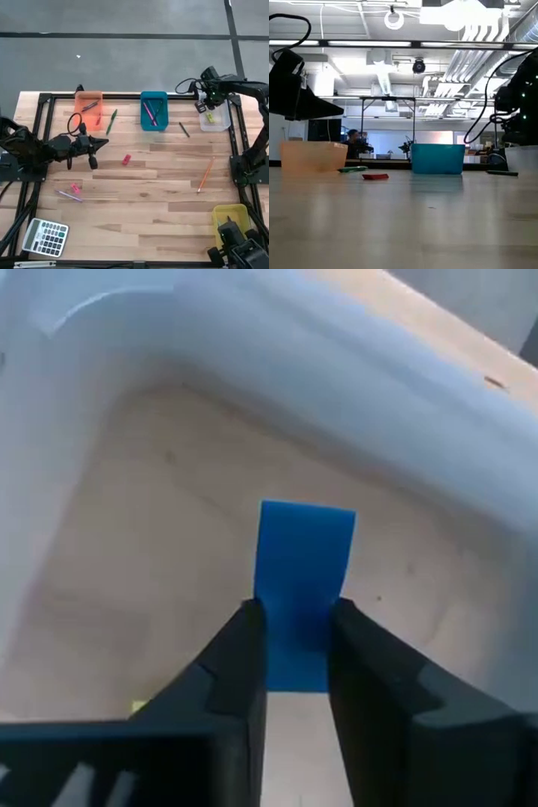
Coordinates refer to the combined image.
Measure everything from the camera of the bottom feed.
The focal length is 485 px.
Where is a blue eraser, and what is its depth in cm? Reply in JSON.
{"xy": [307, 568], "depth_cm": 9.8}
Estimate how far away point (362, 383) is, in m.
0.117
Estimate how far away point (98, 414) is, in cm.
11.3
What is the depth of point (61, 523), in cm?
11.6
